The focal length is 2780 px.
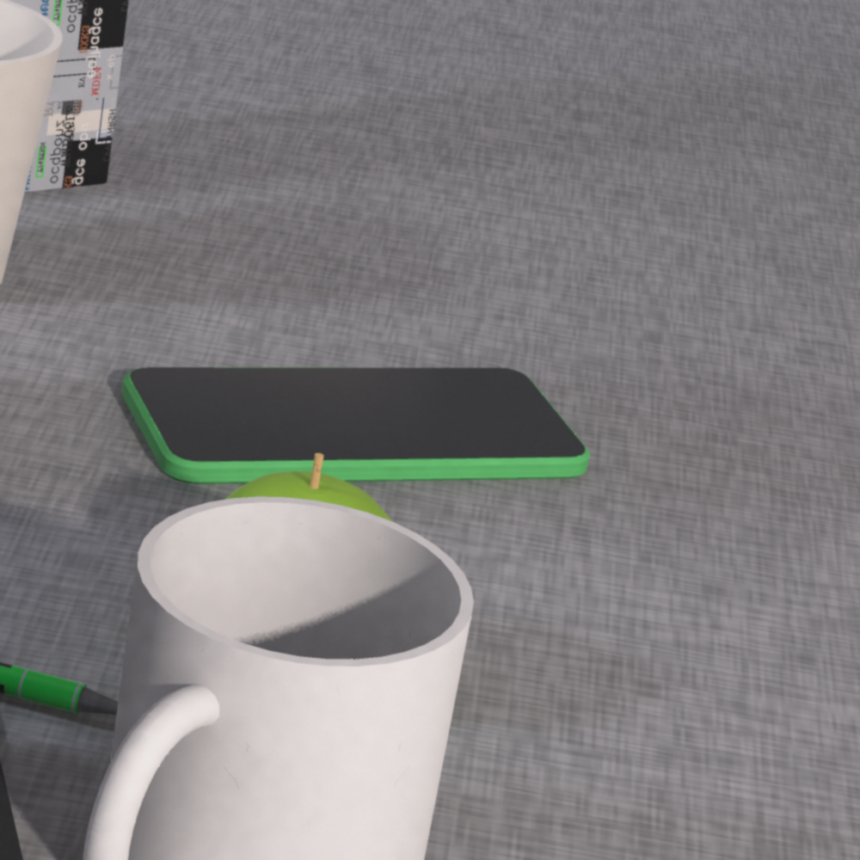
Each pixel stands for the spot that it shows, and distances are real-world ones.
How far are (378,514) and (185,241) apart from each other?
31.8 centimetres

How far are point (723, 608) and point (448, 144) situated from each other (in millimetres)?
405

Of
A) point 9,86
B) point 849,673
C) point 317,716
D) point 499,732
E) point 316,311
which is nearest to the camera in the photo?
point 317,716

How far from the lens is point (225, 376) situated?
37.59 inches

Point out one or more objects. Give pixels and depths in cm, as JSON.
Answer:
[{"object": "phone", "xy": [351, 423], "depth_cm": 93.7}]

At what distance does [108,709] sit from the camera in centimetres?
75.3

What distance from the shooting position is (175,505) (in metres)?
0.881

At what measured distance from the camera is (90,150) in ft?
3.632

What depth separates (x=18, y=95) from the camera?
3.145 ft

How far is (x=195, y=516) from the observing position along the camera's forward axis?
68.0 cm

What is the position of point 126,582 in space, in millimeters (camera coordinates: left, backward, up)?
(91, -832, -46)

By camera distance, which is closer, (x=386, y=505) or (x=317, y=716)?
(x=317, y=716)

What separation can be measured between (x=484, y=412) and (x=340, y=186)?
0.746 feet

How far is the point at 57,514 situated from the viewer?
0.863m

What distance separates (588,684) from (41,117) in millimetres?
308

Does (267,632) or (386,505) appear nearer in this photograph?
(267,632)

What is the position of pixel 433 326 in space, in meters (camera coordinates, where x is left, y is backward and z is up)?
(-0.001, -1.044, 0.039)

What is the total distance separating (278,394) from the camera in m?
0.949
